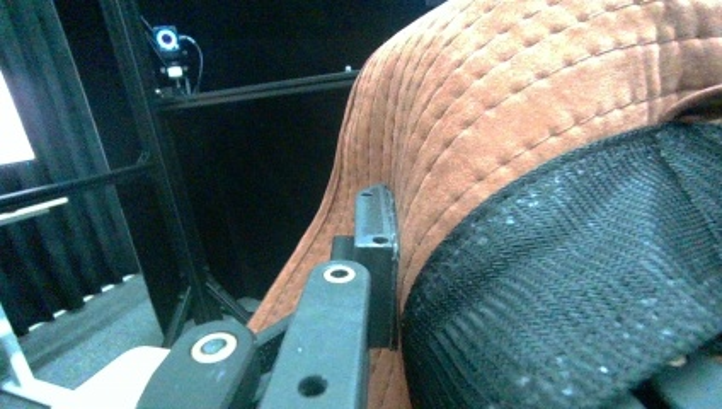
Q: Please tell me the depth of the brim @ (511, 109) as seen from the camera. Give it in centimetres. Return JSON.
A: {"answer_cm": 7.8}
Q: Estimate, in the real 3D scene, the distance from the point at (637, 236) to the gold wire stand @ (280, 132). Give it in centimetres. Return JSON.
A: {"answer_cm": null}
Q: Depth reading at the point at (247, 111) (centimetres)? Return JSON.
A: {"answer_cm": 136.6}
